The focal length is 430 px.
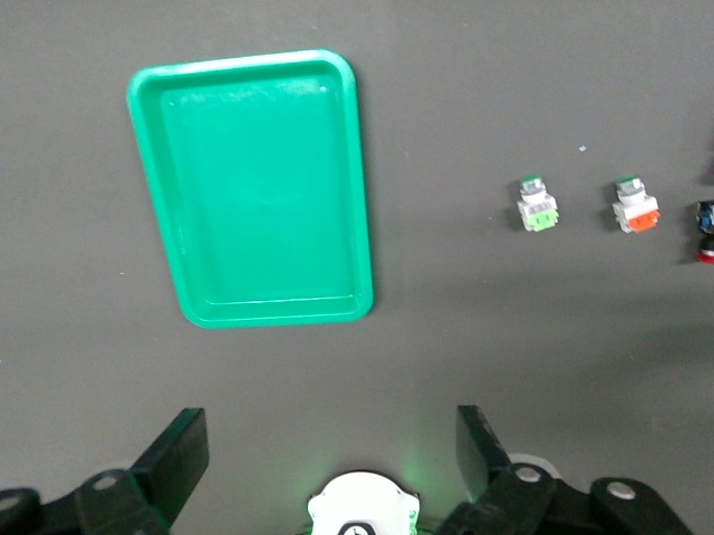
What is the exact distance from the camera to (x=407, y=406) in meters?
0.659

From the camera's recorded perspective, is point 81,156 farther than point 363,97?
Yes

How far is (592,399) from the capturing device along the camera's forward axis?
63.5 cm

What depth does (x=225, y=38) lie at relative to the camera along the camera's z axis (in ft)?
1.614

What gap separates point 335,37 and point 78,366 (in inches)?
24.10

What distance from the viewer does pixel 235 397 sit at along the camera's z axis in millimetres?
673

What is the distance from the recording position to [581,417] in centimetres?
64.6

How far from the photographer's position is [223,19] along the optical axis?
48.5 centimetres

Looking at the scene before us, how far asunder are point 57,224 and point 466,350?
23.42 inches

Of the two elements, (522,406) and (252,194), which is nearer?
(252,194)

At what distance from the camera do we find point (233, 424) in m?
0.692

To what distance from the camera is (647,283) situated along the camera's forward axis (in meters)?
0.565

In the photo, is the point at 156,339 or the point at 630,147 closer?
the point at 630,147

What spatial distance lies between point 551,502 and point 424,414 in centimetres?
59.0

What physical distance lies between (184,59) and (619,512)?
1.880 ft

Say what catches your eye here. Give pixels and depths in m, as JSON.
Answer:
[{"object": "green button", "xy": [538, 207], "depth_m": 0.513}, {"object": "green tray", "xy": [259, 192], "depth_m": 0.552}]

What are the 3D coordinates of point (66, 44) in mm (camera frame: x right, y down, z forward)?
(-346, -269, 505)

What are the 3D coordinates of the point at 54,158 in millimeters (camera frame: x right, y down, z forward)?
(-396, -147, 554)
